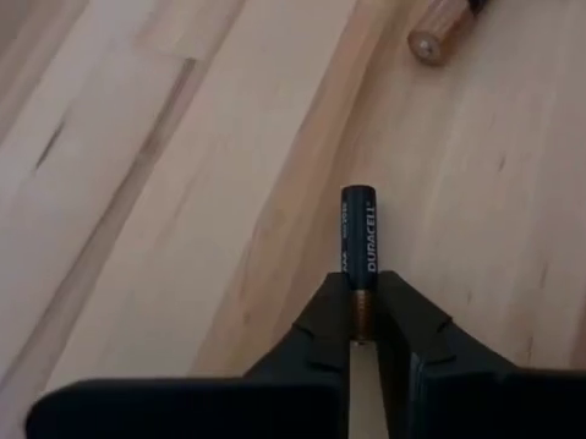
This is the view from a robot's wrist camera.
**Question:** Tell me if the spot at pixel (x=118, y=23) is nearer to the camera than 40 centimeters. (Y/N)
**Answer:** Y

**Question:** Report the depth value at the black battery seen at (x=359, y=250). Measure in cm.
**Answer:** 10.1

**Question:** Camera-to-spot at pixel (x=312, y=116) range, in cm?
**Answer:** 12.9

